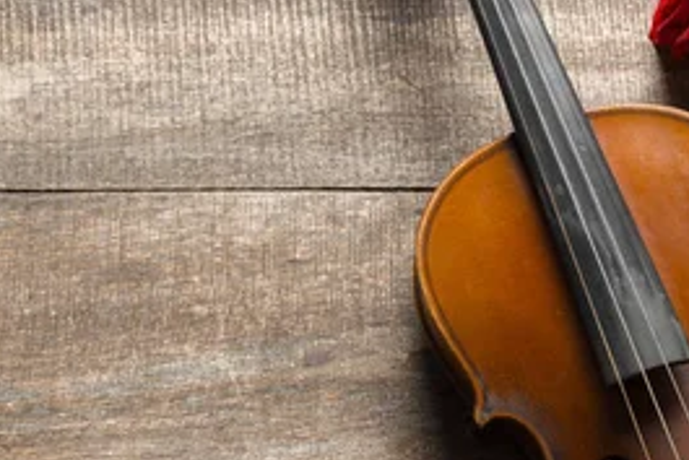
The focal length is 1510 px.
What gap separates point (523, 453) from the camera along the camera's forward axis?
1.05 m

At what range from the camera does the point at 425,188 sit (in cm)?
113

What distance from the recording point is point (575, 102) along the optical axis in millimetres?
1002

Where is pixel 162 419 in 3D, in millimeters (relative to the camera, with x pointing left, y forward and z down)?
(130, 1073, 136)

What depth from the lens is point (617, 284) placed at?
95 centimetres

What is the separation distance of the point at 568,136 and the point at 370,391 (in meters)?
0.24

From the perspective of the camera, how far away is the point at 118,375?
3.54 ft

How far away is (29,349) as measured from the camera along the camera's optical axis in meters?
1.08

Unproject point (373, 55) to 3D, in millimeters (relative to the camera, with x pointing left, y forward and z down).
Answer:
(-22, 1149, -133)

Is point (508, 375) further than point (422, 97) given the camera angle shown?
No

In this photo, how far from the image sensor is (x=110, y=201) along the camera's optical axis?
1112 millimetres

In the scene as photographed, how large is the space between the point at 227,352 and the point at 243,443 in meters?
0.07

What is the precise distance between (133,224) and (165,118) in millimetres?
86

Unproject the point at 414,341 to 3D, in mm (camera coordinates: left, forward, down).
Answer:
(-50, 1094, 81)

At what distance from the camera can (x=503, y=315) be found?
96 cm

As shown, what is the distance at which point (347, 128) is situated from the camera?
1.13 meters

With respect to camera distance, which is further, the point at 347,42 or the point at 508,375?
the point at 347,42

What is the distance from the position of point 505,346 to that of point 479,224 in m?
0.08

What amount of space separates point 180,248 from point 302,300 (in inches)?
3.8

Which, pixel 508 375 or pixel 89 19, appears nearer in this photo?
pixel 508 375

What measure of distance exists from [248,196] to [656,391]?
34cm
